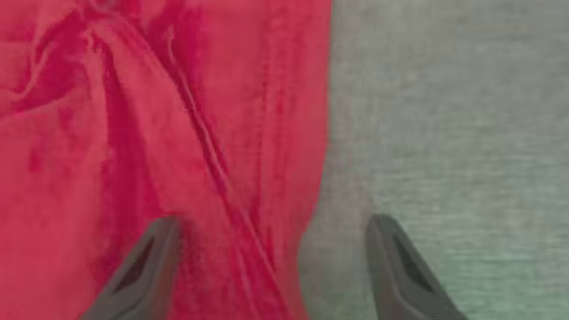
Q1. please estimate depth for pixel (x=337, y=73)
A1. 12.7 centimetres

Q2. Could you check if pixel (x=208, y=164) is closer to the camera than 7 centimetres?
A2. No

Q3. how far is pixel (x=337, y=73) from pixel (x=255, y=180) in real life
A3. 3.8 centimetres

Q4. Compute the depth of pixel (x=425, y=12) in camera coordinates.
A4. 12.8 centimetres

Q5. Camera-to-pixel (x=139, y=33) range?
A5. 12.3 centimetres

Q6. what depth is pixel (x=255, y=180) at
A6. 11.5 centimetres

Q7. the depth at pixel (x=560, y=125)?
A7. 11.4 centimetres

